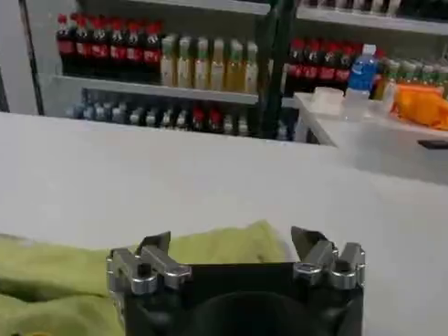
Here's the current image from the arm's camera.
Along the depth axis, the surface at (351, 80) lies beyond the surface at (102, 205) by 44.2 cm.
The vector from the surface at (340, 137) to the T-shirt at pixel (204, 251) has a length of 53.1 cm.
Measured from the camera, the T-shirt at pixel (204, 251) is 32.3 cm away.
The surface at (164, 185) has a depth from the camera of 44.3 cm.
The depth of the surface at (271, 256) is 32.4 cm.
In camera coordinates, the surface at (6, 142) has a depth of 51.7 cm.
From the camera's viewpoint, the farther of the surface at (340, 137) and the surface at (266, 41) is the surface at (266, 41).
As the crow flies, the surface at (351, 80) to the surface at (271, 256) is 68.2 cm.
